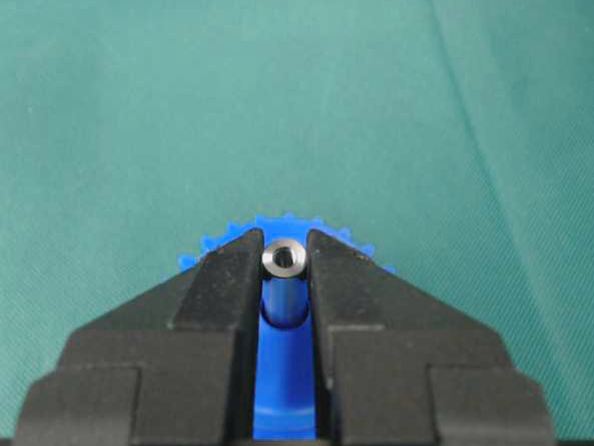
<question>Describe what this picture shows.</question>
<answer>Two dark gripper fingers are closed around a small upright piece with a shiny metallic top, above a blue part with a toothed edge, on a green cloth-like surface.</answer>
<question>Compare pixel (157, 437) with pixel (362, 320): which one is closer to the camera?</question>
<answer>pixel (157, 437)</answer>
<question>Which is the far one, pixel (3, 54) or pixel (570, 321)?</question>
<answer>pixel (3, 54)</answer>
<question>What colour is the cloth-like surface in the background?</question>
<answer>Green</answer>
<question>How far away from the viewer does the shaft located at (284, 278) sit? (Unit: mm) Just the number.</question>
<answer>137</answer>
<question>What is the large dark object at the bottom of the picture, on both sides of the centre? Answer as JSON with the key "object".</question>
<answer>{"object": "gripper fingers"}</answer>
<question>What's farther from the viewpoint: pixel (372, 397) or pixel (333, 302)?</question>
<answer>pixel (333, 302)</answer>
